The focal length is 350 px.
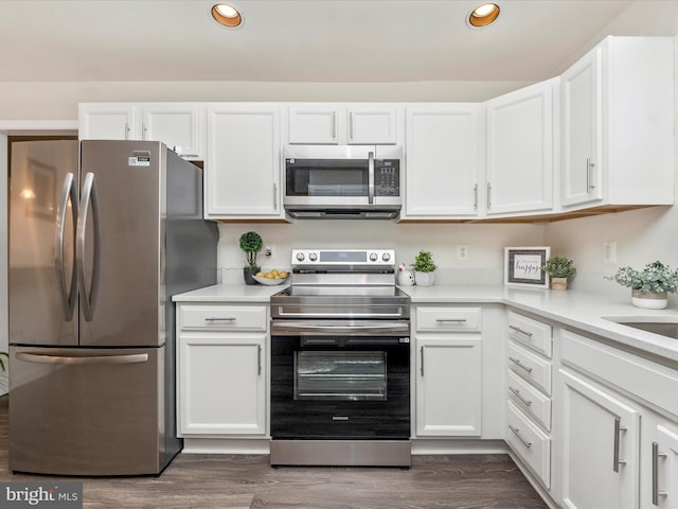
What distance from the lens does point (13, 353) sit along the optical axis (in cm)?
183

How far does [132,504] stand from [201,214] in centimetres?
160

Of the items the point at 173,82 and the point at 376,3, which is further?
the point at 173,82

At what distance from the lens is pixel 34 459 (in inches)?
72.5

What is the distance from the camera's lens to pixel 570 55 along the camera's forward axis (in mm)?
2361

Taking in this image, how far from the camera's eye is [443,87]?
2672 millimetres

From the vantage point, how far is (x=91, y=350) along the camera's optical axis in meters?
1.80

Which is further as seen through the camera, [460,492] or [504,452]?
[504,452]

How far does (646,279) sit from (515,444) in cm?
104

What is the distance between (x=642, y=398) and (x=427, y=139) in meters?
1.78

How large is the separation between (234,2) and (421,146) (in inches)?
53.7

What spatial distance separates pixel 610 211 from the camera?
194cm

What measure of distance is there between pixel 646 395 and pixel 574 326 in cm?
35

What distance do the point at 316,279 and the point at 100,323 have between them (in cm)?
131

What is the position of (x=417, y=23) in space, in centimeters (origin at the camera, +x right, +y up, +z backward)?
(47, 137, -210)

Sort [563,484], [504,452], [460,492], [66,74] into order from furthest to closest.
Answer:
[66,74] → [504,452] → [460,492] → [563,484]

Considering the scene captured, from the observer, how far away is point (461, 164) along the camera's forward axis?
2330mm

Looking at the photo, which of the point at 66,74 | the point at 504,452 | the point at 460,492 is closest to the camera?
the point at 460,492

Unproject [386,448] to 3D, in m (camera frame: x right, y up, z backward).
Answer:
(0.26, -1.05, -1.93)

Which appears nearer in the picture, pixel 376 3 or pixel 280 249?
pixel 376 3

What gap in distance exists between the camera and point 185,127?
2357 millimetres

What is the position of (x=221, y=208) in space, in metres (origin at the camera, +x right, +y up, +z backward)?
(-0.78, 0.31, -2.35)

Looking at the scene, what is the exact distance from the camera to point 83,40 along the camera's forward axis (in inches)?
88.6
